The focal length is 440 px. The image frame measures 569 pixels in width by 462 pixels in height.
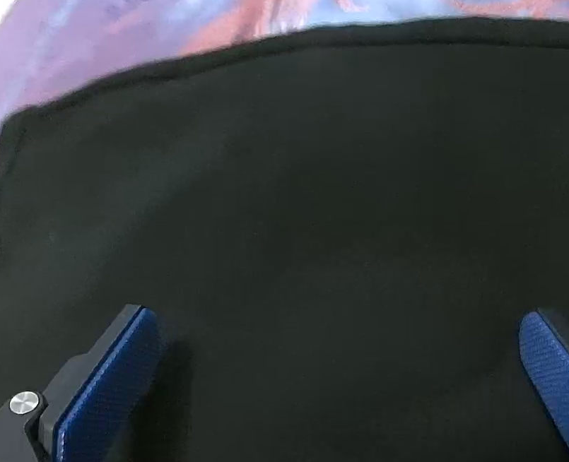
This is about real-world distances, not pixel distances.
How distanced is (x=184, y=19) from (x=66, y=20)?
16.5cm

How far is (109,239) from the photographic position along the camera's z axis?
16.4 centimetres

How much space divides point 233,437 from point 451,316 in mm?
69

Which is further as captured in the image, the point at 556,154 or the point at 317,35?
the point at 317,35

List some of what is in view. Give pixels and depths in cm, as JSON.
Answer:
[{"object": "black pants", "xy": [378, 198], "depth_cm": 13.2}]

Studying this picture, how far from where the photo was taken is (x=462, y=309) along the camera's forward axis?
0.108m

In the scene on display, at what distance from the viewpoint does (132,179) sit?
6.95 inches

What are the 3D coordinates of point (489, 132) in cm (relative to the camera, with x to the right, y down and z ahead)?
(6.6, -3.1, 12.8)

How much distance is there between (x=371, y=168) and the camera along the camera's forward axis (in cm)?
13.8

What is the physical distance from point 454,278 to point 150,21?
0.812ft

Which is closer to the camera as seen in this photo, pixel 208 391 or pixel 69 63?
pixel 208 391

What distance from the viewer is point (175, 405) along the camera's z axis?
123 millimetres

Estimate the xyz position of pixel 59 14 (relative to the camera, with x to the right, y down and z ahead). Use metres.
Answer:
(-0.219, -0.194, 0.334)

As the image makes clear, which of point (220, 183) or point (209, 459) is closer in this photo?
point (209, 459)

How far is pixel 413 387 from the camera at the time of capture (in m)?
0.104

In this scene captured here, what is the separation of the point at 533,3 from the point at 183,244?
0.181 metres

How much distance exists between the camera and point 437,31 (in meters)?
0.156

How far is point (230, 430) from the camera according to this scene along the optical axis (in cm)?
11.5
